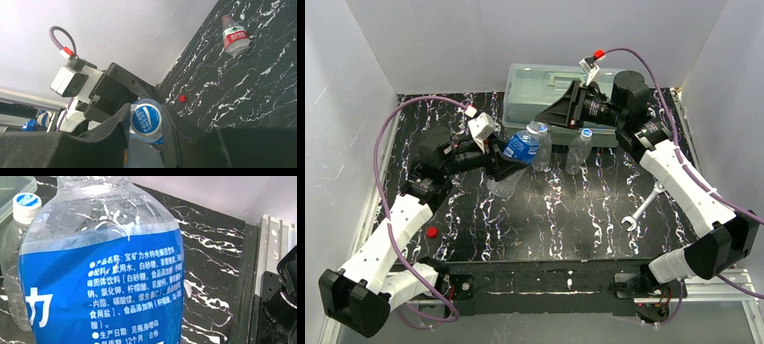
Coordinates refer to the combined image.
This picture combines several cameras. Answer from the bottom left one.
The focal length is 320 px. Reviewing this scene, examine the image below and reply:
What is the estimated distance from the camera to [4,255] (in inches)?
14.65

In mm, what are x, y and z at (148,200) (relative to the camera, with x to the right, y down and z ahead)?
(0, -18, 106)

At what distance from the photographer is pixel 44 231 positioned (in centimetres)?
9.5

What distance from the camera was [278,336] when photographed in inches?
21.78

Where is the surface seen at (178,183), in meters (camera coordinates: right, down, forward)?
(0.068, -0.180, 0.800)

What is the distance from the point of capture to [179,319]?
10.7 cm

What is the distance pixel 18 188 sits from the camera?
488 mm

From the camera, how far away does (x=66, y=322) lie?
89mm

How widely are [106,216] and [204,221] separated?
0.67m

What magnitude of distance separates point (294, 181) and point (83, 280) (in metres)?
0.74

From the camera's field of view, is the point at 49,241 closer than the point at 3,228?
Yes

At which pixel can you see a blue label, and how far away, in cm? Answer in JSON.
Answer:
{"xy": [107, 319], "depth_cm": 8.9}

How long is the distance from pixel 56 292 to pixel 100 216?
0.083ft

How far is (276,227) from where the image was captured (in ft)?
2.59

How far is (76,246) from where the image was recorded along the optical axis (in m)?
0.09

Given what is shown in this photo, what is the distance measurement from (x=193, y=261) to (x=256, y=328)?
0.17m

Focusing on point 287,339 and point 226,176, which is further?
point 226,176
